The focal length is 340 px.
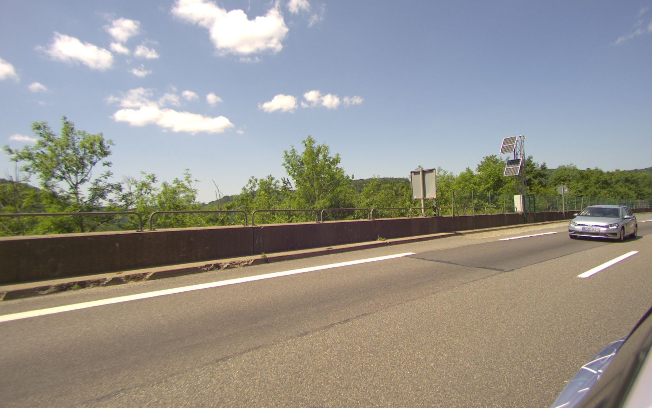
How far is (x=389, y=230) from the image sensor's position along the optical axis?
12.6 meters

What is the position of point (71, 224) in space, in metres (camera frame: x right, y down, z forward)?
(-11.75, 1.10, 15.86)

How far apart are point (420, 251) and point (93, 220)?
1731cm

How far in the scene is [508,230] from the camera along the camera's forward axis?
1760 cm

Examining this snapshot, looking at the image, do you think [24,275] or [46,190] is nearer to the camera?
[24,275]

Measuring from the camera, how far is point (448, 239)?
13.3m

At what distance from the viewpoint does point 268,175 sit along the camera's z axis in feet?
93.5

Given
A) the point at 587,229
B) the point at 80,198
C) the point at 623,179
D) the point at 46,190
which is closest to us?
the point at 587,229

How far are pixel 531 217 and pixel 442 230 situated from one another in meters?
11.9

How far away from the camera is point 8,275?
556 cm

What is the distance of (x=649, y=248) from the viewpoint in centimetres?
1081

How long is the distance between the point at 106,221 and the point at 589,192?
61.7 metres

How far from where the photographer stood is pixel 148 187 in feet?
58.7

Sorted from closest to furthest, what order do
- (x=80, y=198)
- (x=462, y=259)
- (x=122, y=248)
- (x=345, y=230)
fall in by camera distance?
(x=122, y=248) → (x=462, y=259) → (x=345, y=230) → (x=80, y=198)

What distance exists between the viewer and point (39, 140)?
16748 mm

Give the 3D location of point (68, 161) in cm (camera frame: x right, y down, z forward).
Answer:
(-1218, -179, 1618)

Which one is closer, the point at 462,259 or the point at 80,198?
the point at 462,259

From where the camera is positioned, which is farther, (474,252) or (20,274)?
(474,252)

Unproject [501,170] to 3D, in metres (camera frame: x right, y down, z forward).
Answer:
(17.69, -2.80, 33.23)

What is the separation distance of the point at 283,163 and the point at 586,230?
13956 millimetres

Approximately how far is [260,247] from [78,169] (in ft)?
48.5

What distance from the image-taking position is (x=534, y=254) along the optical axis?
9608mm

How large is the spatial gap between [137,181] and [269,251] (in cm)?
1255
